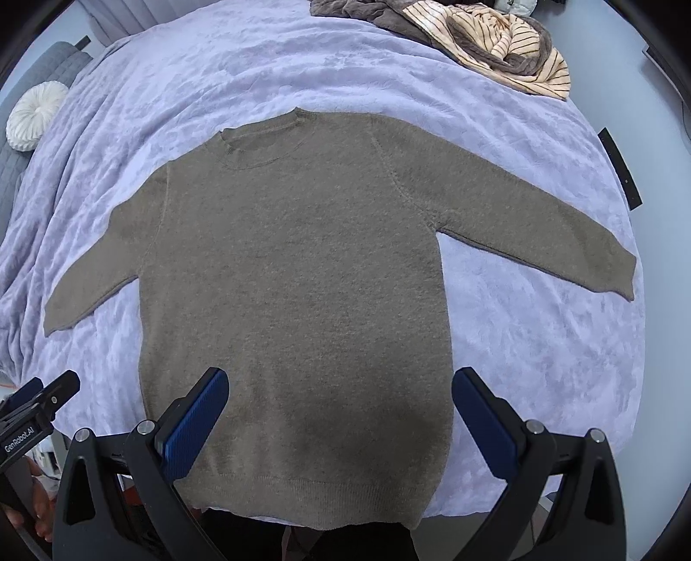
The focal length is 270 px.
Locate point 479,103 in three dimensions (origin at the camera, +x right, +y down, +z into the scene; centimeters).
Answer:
(22.0, -30.0, 29.8)

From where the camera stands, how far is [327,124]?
316 mm

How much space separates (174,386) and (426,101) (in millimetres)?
516

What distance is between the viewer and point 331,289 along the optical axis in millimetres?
271

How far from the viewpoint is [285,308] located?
26.8 centimetres

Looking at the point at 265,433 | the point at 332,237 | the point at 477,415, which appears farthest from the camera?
the point at 332,237

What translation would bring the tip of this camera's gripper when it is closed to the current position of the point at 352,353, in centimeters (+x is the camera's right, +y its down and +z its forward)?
(1.1, 2.2, 12.6)

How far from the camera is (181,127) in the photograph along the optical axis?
0.341 metres

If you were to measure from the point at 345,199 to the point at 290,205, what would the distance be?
2.52 inches

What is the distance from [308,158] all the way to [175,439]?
0.330 m

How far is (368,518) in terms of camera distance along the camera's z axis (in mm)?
210

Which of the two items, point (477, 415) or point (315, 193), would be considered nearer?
point (477, 415)

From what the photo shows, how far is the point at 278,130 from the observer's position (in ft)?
1.052

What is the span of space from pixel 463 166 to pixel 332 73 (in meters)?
0.268

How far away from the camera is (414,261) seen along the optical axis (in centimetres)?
27.6

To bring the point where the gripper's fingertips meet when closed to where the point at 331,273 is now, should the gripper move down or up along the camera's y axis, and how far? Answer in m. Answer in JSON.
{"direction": "up", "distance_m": 0.057}

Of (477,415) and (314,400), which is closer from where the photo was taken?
(477,415)

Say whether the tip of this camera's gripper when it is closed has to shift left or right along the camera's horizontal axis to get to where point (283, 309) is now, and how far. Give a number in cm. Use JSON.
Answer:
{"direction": "left", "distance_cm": 5.9}

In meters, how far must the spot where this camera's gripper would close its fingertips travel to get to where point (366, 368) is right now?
0.130

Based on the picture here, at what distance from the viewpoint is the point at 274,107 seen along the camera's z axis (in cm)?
33.2

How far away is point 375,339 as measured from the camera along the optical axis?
25.8cm

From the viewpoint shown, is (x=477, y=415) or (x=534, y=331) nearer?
(x=477, y=415)

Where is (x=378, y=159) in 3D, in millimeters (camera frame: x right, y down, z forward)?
(49, -169, 304)

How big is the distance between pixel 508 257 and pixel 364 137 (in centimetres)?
23.9

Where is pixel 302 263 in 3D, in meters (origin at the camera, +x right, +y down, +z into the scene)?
(-0.040, -0.031, 0.281)

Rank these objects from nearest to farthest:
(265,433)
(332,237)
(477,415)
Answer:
(477,415) → (265,433) → (332,237)

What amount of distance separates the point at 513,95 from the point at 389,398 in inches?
20.11
